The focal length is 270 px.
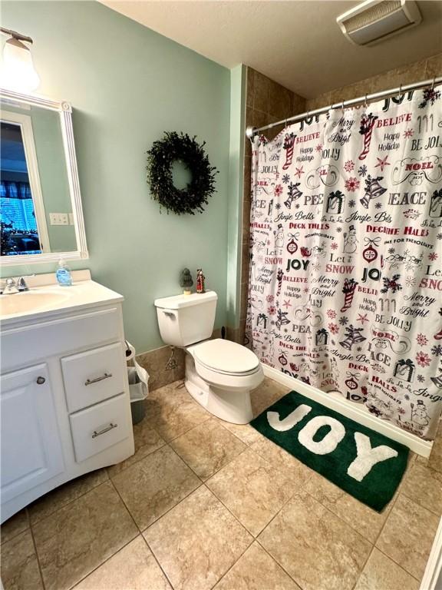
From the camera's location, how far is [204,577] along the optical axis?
98cm

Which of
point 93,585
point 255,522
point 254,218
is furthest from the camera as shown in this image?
point 254,218

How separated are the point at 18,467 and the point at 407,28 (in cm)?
269

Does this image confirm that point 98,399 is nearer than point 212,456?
Yes

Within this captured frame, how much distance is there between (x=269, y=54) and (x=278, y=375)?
2.18 metres

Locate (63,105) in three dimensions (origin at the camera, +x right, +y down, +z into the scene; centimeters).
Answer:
(-76, -91, 132)

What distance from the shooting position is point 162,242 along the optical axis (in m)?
1.83

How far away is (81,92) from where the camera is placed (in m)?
1.38

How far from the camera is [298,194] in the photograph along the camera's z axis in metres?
1.78

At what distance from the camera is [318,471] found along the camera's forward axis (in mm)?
1391

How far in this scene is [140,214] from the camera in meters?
1.70

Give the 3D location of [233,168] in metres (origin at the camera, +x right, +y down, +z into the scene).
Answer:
(0.09, -0.94, 2.04)

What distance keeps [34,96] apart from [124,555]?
6.46ft

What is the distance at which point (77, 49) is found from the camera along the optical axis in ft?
4.40

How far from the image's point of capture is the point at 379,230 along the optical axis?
4.90ft

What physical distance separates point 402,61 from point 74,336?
2487 mm

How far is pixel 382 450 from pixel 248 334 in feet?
3.89

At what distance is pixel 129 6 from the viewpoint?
1.37 m

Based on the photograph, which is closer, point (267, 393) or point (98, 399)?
point (98, 399)

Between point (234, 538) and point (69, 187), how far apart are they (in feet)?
5.83

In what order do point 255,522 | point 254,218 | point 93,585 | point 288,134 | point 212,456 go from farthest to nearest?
point 254,218 > point 288,134 > point 212,456 > point 255,522 > point 93,585

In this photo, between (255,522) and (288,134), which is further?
(288,134)

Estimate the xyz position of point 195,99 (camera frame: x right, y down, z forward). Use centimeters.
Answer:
(-17, -127, 178)
